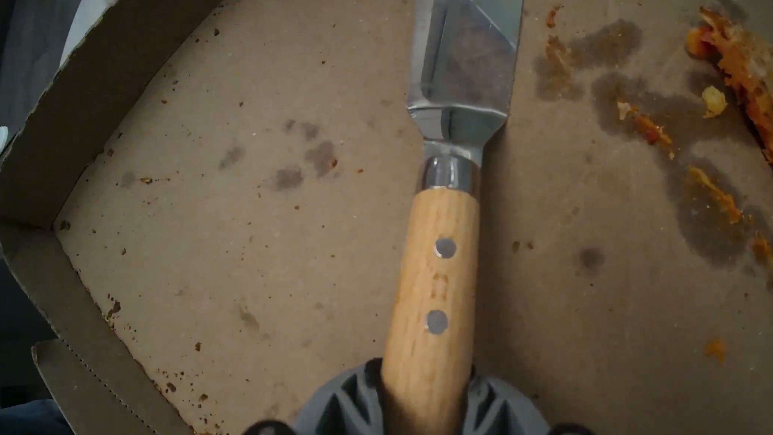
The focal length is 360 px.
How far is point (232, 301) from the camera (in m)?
0.152
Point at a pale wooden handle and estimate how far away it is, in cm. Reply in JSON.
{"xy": [428, 366], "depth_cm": 9.8}
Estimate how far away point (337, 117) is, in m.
0.157
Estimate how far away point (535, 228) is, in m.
0.141
